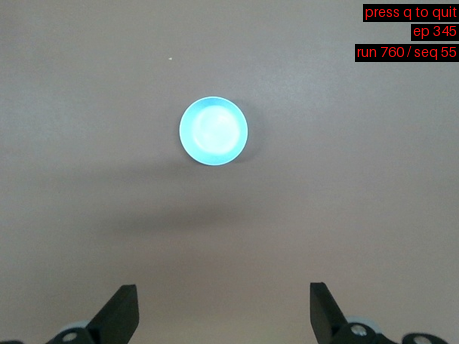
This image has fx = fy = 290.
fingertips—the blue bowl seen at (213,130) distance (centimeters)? 42.6 centimeters
